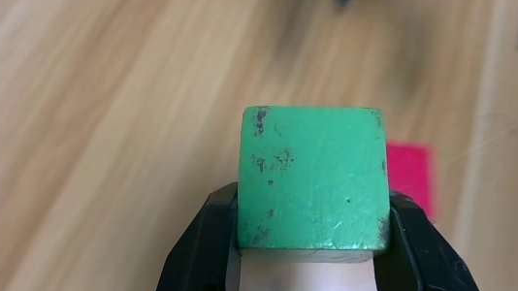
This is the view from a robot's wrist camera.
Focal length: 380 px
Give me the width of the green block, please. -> The width across the green block works out to 40 mm.
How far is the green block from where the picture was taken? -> The green block sits 101 mm from the camera.
